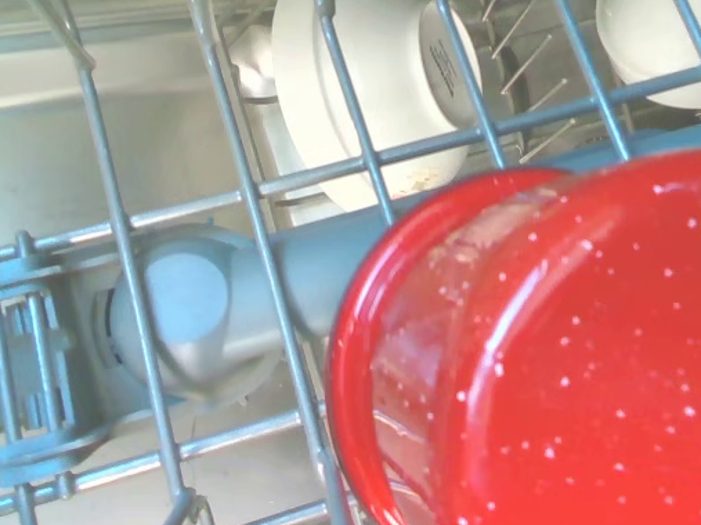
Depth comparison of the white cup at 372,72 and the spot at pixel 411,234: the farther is the white cup at 372,72.
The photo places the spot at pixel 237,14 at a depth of fifty-three centimetres.
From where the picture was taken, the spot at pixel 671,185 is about ten centimetres away.
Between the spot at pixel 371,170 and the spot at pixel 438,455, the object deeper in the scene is the spot at pixel 371,170.
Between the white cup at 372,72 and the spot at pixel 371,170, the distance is twenty-four centimetres.
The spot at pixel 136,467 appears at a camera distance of nineteen centimetres.
